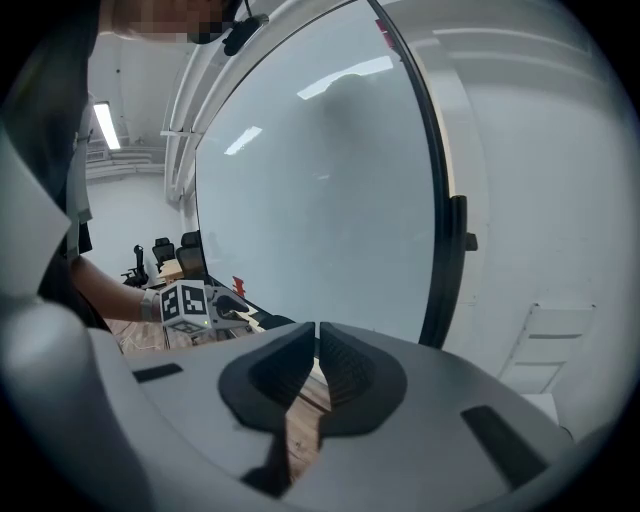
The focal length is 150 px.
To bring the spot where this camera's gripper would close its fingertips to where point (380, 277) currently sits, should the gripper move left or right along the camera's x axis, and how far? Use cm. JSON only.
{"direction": "right", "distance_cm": 10.4}

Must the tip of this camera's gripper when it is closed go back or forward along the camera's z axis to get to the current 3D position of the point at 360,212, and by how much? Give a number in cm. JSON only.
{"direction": "forward", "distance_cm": 12.6}

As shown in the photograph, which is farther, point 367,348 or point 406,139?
point 406,139

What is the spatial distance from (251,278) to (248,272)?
0.082 ft

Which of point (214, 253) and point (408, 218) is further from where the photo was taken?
point (214, 253)

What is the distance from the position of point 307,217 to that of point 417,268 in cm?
21.6

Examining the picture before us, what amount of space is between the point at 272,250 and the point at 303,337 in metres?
0.33

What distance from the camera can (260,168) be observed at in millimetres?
359

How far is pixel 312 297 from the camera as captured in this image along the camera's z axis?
0.33 metres

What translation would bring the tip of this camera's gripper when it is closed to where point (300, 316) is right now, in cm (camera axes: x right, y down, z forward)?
(-4.5, 11.7, 26.7)

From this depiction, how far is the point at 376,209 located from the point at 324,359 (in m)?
0.20

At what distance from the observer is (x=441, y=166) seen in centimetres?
14.9

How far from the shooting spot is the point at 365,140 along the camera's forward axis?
0.20 meters

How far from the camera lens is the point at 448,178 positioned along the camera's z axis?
0.15 metres

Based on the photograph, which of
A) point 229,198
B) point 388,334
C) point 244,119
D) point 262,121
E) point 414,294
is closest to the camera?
point 414,294

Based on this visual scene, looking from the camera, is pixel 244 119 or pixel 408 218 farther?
pixel 244 119

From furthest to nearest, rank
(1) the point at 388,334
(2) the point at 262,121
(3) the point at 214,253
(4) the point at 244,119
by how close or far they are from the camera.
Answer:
(3) the point at 214,253 > (4) the point at 244,119 > (2) the point at 262,121 > (1) the point at 388,334

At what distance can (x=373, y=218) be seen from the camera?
0.730 feet

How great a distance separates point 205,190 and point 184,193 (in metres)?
2.78

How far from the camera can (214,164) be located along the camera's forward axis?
1.819 feet

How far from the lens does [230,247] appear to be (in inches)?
22.17

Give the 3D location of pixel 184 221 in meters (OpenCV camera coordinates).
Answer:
(-2.875, -0.631, 2.525)

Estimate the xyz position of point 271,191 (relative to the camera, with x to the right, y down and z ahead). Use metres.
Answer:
(-0.121, -0.148, 0.348)

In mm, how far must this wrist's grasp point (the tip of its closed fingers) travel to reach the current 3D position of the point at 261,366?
54

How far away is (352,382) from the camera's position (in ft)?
0.22

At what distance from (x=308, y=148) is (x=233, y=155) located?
0.36 metres

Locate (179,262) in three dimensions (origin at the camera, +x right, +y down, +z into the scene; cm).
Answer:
(-152.6, 12.1, 128.1)
